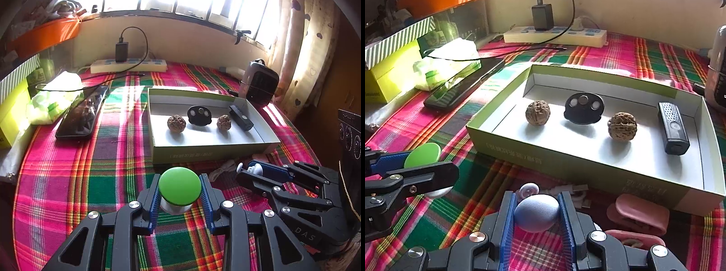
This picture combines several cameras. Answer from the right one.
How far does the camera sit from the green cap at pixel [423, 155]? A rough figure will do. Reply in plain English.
Estimated at 0.14 meters.
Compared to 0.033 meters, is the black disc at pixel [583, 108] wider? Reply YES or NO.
YES
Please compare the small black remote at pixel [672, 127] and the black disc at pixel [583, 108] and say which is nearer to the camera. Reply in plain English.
Pretty sure it's the small black remote.
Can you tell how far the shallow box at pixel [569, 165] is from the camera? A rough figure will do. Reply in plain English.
I'd estimate 0.16 meters.
